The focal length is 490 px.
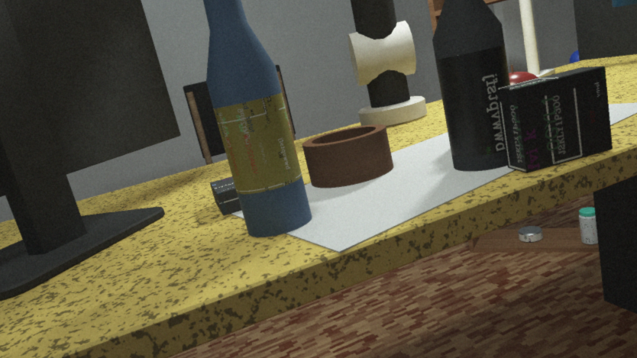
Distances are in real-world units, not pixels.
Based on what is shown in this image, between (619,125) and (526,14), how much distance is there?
56.3 cm

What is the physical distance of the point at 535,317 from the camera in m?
1.37

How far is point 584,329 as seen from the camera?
4.173 ft

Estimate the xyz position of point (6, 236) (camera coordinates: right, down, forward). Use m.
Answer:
(-0.443, 0.081, 0.704)

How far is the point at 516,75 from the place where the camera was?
0.60 meters

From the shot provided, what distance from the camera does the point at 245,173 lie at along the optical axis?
0.41 metres

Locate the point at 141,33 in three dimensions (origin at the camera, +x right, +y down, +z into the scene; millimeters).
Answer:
(-252, -208, 708)

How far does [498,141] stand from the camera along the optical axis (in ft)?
1.51

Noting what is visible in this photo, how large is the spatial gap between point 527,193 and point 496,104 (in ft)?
0.31

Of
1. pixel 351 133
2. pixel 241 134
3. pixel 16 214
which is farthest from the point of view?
pixel 351 133

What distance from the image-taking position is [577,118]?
16.83 inches

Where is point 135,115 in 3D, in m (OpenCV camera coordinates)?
(-0.251, -0.087, 0.679)

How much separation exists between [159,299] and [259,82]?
0.18 metres

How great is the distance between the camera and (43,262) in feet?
1.57

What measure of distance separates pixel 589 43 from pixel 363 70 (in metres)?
0.68

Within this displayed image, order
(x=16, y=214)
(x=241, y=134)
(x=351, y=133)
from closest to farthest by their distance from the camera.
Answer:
(x=241, y=134) → (x=16, y=214) → (x=351, y=133)

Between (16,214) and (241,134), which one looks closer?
(241,134)

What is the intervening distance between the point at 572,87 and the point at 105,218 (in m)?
0.53

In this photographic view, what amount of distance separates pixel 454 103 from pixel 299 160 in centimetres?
33.2

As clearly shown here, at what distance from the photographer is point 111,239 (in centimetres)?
51.8

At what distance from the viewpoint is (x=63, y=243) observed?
0.53m

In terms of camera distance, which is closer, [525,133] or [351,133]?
[525,133]
